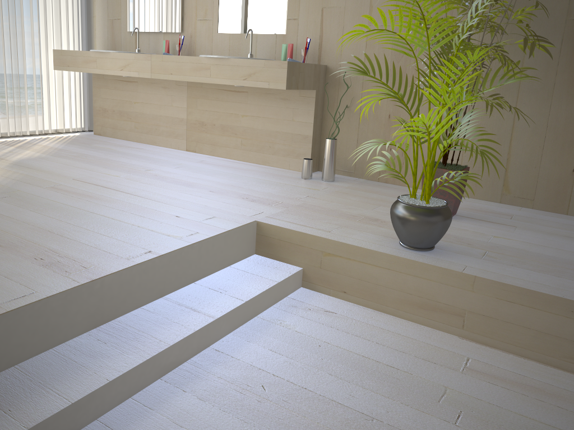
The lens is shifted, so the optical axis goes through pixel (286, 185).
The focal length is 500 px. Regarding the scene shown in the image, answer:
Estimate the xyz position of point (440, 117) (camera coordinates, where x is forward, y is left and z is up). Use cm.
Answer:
(199, -62, 27)

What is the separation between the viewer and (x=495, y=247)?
2.22m

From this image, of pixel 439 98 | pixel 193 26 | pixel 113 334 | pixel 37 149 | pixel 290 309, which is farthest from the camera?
pixel 193 26

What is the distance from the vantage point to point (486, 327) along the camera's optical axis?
1.88 metres

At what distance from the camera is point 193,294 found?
195 centimetres

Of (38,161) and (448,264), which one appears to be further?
(38,161)

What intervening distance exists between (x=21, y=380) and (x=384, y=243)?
144 cm

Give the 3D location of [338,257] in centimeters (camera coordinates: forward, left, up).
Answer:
(218, -23, -32)

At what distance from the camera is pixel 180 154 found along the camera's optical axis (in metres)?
4.06

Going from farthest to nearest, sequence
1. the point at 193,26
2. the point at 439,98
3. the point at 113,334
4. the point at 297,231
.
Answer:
the point at 193,26, the point at 297,231, the point at 439,98, the point at 113,334

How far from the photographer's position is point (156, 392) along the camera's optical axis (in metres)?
1.50

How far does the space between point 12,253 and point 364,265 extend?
1.36 meters

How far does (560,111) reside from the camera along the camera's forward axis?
282 cm

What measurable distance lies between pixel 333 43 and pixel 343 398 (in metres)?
2.58

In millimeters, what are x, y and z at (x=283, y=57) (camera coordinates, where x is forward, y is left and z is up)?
(3621, 27, 934)

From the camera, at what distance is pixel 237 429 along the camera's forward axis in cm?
137

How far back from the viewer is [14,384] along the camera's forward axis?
1.35 m

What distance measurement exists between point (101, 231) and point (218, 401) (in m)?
0.96

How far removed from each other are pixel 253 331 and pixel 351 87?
6.88ft

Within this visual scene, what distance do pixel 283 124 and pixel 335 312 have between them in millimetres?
1870

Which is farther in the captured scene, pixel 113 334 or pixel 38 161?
pixel 38 161

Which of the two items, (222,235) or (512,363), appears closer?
(512,363)

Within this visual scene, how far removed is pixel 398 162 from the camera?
2202mm
